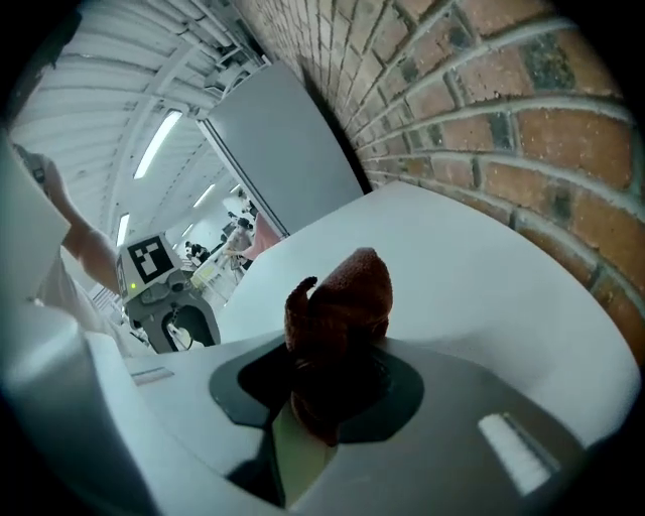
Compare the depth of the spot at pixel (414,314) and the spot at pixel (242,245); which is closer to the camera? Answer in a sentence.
The spot at pixel (414,314) sits closer.

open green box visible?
Nope.

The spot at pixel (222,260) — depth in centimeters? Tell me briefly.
Looks like 276.5 cm.

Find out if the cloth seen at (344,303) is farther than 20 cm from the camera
Nope.

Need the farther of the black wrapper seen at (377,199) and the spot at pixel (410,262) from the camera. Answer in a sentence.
I'd need a view that shows the black wrapper, and this one doesn't.

